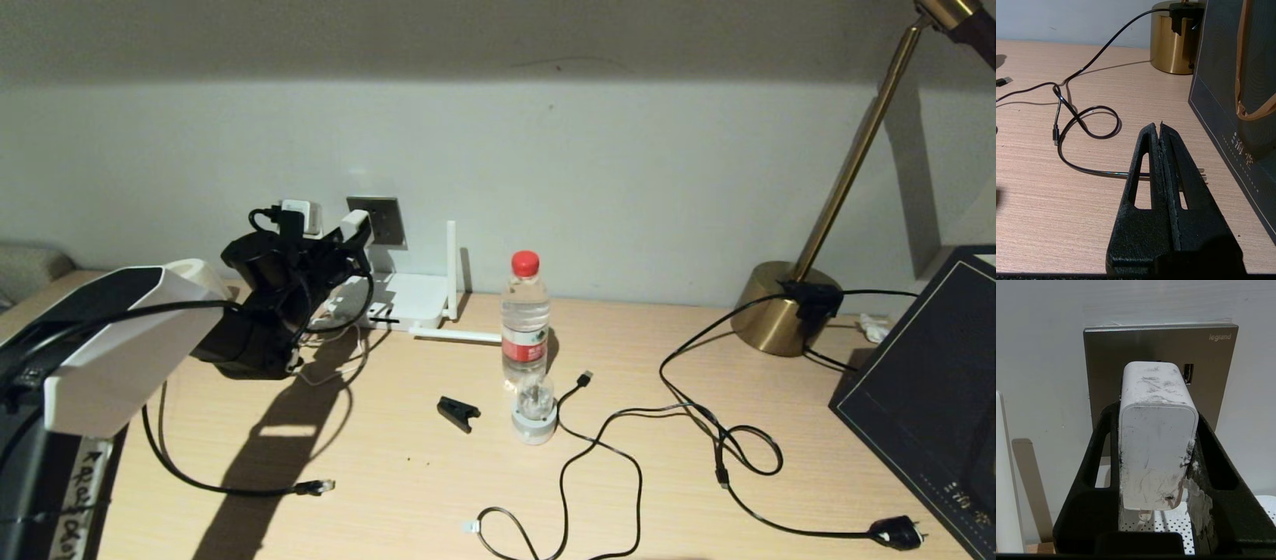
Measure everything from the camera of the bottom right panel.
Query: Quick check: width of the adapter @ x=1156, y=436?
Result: 3.1 cm
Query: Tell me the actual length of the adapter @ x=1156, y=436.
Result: 7.3 cm
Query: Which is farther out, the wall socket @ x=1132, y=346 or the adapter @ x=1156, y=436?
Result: the wall socket
